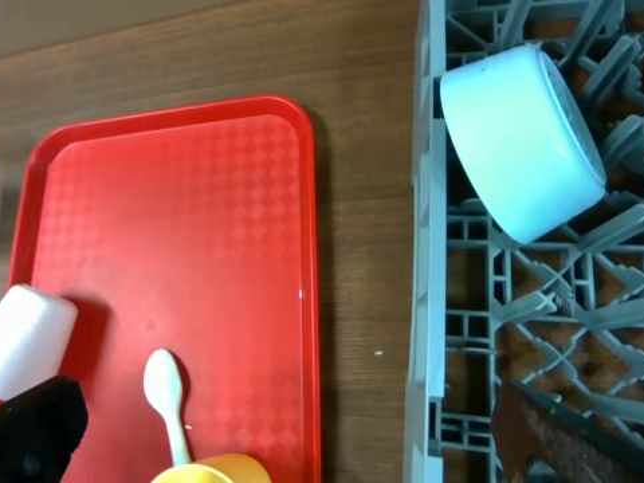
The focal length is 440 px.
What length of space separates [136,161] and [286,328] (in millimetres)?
224

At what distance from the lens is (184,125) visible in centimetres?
41.5

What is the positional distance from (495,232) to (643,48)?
18.3 centimetres

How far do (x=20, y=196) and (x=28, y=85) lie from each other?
0.454 ft

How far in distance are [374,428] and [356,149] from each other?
227 mm

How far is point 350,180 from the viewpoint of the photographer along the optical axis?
1.239ft

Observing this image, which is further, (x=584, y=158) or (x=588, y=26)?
(x=588, y=26)

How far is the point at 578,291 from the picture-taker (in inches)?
12.57

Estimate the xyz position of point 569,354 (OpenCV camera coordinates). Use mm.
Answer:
(171, 79, 316)

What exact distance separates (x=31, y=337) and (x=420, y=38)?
1.282ft

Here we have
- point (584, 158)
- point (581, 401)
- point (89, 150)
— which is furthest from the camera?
point (89, 150)

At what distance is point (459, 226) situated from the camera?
33.8 cm

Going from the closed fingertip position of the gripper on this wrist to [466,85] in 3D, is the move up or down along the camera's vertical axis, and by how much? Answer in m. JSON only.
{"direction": "up", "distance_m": 0.121}

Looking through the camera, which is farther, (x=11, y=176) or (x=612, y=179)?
(x=11, y=176)

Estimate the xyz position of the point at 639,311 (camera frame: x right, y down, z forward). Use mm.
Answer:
(171, 38, 250)

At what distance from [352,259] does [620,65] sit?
220 millimetres

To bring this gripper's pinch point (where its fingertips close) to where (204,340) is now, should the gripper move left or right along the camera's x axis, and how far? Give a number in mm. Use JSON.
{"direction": "left", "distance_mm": 91}

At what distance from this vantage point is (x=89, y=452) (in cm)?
35.2

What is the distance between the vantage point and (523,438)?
87mm

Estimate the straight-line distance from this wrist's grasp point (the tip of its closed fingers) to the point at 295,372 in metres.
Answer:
0.258

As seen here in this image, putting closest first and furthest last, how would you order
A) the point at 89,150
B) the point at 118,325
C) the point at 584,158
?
the point at 584,158, the point at 118,325, the point at 89,150

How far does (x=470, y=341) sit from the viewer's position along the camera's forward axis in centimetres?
31.9

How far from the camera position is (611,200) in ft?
1.061

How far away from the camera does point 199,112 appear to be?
40.4 cm

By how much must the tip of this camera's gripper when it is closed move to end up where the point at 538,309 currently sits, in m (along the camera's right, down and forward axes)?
(0.127, 0.003, 0.155)

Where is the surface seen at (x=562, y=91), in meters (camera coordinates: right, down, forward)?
(0.134, -0.084, 0.254)

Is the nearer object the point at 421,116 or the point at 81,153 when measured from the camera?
the point at 421,116
